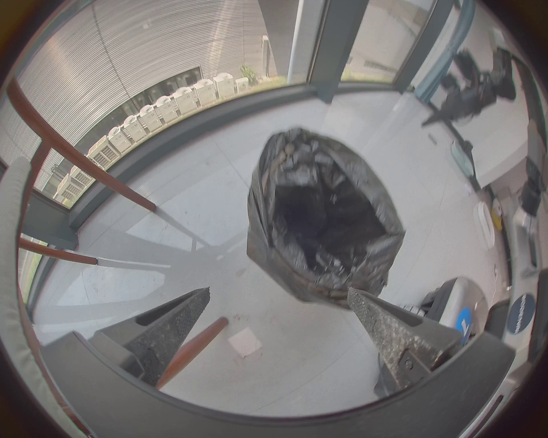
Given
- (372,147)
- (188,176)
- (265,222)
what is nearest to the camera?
(265,222)

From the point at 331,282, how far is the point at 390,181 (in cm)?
62.8

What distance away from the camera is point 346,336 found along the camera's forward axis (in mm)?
342

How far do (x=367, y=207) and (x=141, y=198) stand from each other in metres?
0.553

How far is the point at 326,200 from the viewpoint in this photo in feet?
0.830

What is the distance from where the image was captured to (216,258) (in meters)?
0.388

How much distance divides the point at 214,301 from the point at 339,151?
1.460 ft

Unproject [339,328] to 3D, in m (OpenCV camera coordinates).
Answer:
(0.193, 0.316, 0.351)

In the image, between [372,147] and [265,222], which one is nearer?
[265,222]

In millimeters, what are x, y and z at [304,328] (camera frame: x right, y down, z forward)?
(84, 300, 346)

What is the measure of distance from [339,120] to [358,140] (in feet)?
0.486

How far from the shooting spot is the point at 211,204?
0.435 meters

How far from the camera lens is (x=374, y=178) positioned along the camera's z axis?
215 millimetres

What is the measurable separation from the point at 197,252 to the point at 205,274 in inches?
2.57

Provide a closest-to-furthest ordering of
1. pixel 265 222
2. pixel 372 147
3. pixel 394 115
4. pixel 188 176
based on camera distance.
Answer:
pixel 265 222 → pixel 188 176 → pixel 372 147 → pixel 394 115

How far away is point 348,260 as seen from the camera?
7.47 inches

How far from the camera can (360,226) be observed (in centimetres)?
22.5

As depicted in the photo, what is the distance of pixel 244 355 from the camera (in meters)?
0.309

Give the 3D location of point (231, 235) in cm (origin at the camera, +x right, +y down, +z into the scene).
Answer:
(-12.0, 4.6, 41.2)

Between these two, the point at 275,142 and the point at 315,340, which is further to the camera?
the point at 315,340

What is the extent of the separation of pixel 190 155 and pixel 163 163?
0.115 meters

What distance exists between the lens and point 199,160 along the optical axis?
0.482 metres

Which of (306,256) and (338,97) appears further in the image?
(338,97)
